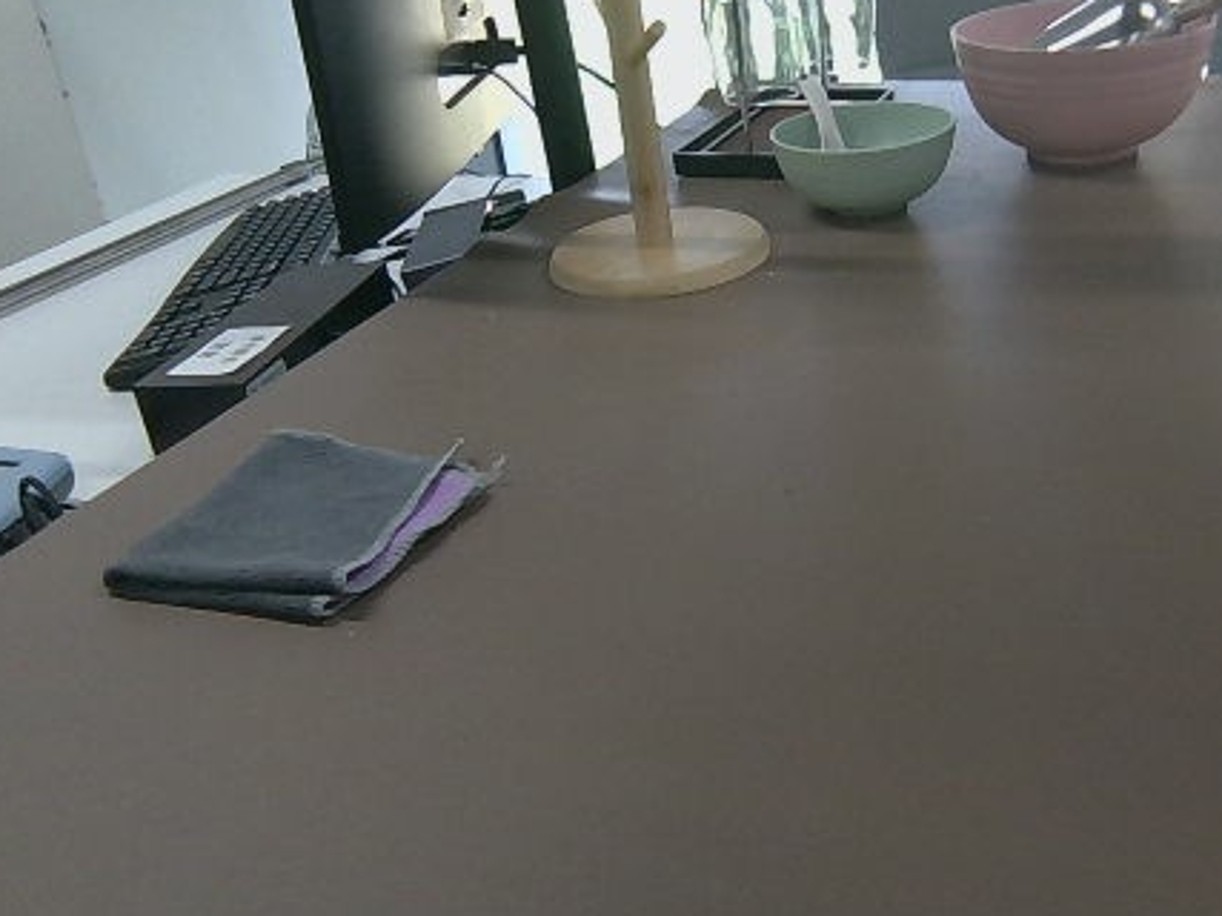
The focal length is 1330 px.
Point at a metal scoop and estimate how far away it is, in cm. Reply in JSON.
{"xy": [1123, 15], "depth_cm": 99.5}
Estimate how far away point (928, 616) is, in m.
0.505
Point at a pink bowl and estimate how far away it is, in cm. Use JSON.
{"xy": [1071, 104], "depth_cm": 95.2}
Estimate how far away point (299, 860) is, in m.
0.418
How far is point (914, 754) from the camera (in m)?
0.436
